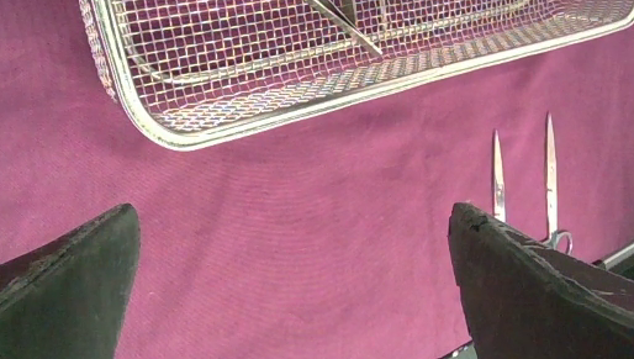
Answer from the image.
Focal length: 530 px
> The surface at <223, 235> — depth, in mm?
291 mm from the camera.
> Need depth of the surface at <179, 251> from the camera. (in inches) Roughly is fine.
Estimated at 11 in.
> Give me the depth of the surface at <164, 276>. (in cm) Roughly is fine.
I'd say 28 cm.
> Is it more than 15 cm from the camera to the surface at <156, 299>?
yes
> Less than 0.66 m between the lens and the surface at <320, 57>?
yes
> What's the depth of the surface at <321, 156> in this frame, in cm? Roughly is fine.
About 32 cm.
